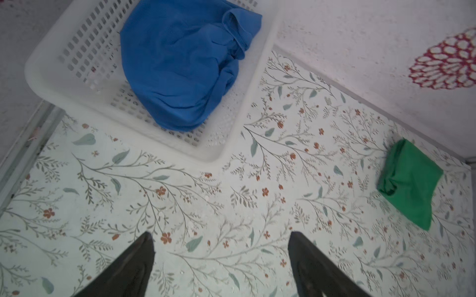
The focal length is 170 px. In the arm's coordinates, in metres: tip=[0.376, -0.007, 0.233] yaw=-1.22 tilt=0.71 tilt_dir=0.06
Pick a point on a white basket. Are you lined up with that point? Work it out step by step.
White basket: pixel (75, 75)
Spot straight below the gripper: (194, 202)
Gap right in the image ≈ -0.177 m
Gap up in the image ≈ 0.176 m
Image right, in the arm's axes = (cos(yaw), sin(yaw)) = (cos(-1.22), sin(-1.22)) = (0.344, -0.939)
Image up, in the arm's axes = (-sin(yaw), cos(yaw)) = (0.939, 0.344)
Move = gap right × image right + gap up × image up = -0.177 × (0.344, -0.939) + 0.176 × (0.939, 0.344) = (0.104, 0.227) m
New position = tip + move = (0.376, -0.007) + (0.104, 0.227) = (0.480, 0.220) m
Length of the move = √(0.104² + 0.227²) = 0.250 m
Lined up (within 0.02 m)? 0.250 ≥ 0.02, so no
